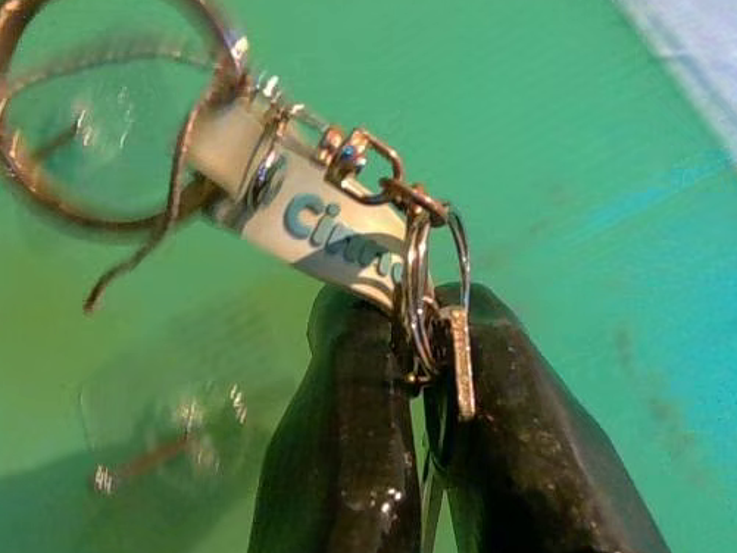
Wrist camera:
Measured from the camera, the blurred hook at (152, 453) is 5.3 inches away.
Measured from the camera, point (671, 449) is 4.4 inches away.
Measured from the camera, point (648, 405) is 4.5 inches away.
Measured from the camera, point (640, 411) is 4.5 inches away.
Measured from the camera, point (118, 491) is 5.2 inches away.
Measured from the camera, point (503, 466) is 2.5 inches away.
